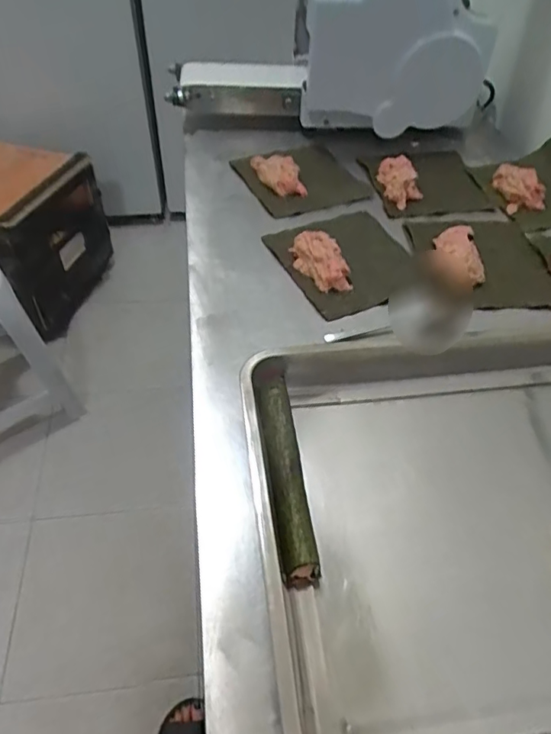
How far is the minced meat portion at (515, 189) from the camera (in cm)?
87.5
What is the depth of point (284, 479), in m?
0.511
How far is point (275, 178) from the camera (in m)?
0.869
